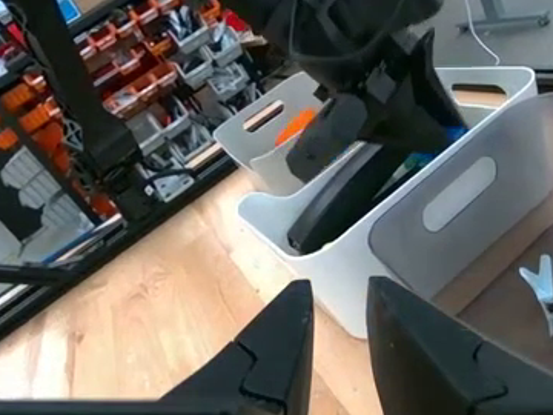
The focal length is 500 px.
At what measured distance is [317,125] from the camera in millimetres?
288

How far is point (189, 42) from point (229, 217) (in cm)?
178.9

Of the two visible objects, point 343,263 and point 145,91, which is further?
point 145,91

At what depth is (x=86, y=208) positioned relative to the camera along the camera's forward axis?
2.657 metres

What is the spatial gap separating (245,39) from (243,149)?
71.37 inches

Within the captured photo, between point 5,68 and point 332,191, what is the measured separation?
98.56 inches

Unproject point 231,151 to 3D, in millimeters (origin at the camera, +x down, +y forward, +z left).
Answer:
(-68, 611, 55)

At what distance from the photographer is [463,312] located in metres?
0.289

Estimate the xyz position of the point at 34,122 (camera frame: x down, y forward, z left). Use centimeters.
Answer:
(-42.3, 249.1, 120.2)

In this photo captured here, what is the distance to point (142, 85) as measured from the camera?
2.277 m

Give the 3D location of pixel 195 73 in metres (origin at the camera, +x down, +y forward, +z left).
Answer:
(-0.598, 2.225, 0.358)

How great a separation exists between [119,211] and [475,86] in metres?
0.493

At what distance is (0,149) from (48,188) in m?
0.456

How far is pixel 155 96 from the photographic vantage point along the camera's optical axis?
227.9 centimetres

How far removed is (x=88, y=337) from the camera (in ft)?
1.741

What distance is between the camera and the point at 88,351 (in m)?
0.505

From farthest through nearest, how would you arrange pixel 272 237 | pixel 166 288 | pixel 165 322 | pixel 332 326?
pixel 166 288 → pixel 165 322 → pixel 272 237 → pixel 332 326

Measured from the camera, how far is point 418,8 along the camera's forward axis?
0.277m

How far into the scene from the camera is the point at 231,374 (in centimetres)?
6.4

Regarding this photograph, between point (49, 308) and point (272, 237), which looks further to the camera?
point (49, 308)

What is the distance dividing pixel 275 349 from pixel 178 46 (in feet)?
7.496

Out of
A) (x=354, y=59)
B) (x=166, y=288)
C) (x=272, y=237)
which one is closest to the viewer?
(x=354, y=59)

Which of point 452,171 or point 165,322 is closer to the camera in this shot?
point 452,171
